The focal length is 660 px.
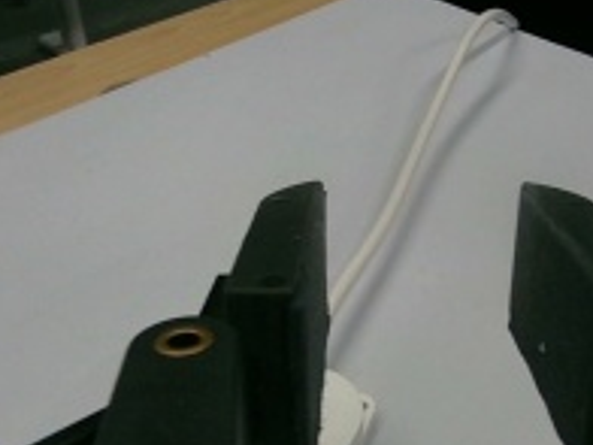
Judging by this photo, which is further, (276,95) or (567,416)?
(276,95)

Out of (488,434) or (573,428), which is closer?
(573,428)

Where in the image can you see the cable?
(412, 161)

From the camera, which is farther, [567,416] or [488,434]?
[488,434]

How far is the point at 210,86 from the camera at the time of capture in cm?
43.0

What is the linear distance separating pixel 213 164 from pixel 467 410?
0.19m

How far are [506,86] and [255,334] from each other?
398mm

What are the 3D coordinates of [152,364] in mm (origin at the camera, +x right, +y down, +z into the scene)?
(-16, 16, 74)

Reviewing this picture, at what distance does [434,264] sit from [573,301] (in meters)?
0.22

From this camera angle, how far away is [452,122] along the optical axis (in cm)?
39.8

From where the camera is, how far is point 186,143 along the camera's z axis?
378 millimetres

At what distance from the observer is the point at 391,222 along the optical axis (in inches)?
11.77

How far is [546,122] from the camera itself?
1.315ft

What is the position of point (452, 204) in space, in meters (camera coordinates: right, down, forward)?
(0.081, -0.009, 0.336)

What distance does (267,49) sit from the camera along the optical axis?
0.47 m

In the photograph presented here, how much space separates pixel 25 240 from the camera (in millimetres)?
316

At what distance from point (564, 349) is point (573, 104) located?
379 millimetres

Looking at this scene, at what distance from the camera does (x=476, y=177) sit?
0.35m
